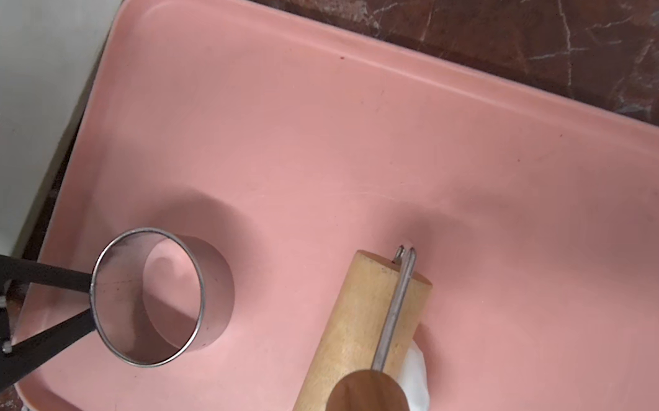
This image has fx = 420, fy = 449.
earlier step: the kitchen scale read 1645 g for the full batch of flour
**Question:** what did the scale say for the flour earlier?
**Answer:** 1645 g

**Question:** Estimate depth: the tan wooden rolling pin at (357,344). Say it as you would aloud.
**Answer:** seventeen centimetres

**Question:** What depth would a depth sensor at the camera report for pixel (95,38)? Say it as you would aloud.
**Answer:** thirty centimetres

**Question:** If you stretched a string from the tan wooden rolling pin at (357,344) straight to pixel (375,279), how long would it be? Say it as you would aloud.
**Answer:** three centimetres

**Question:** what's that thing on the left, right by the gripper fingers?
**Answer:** a round metal ring

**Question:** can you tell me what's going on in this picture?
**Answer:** a black gripper is at the left edge by a metal ring on a pink tray, with a wooden roller, a metal rod with a wooden handle and a bit of something white near the bottom.

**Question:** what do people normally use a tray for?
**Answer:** it's for holding and carrying things like food or dishes.

